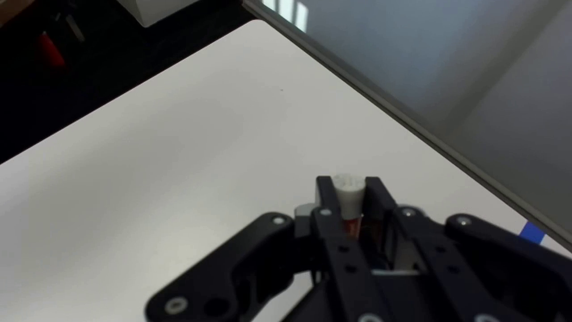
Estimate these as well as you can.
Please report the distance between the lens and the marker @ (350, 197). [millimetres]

I'd estimate 165 millimetres.

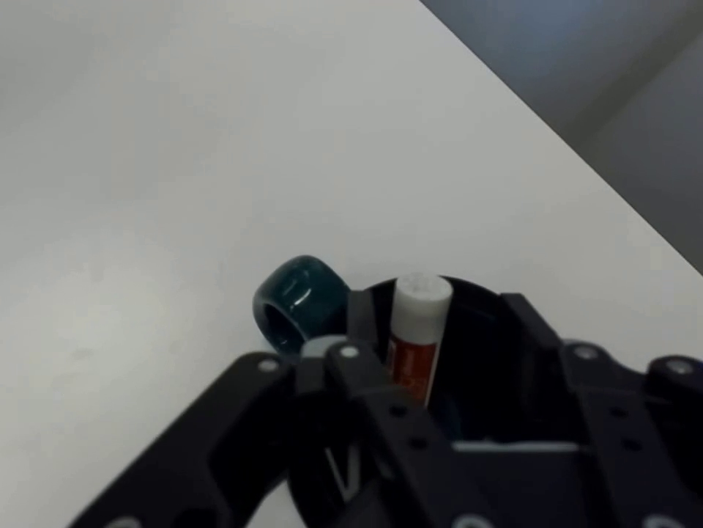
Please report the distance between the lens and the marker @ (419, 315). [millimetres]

I'd estimate 174 millimetres.

